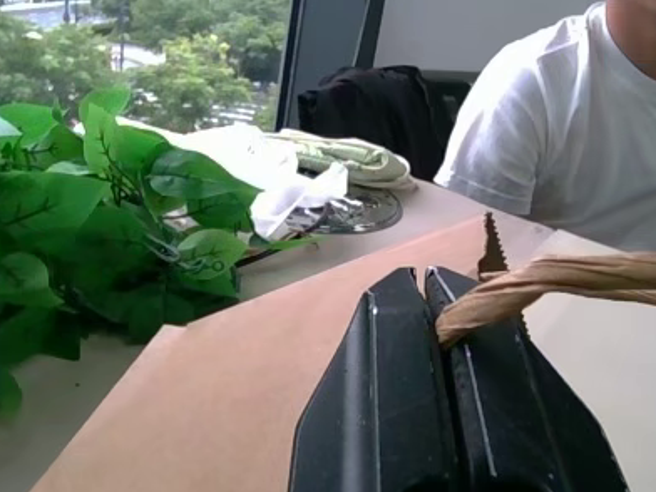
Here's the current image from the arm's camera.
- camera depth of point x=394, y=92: 43.2 inches.
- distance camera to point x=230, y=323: 8.7 inches.
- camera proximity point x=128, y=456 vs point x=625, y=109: Point x=128, y=456.
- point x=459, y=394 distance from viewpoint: 2.6 inches.
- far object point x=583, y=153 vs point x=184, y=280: Point x=583, y=153.
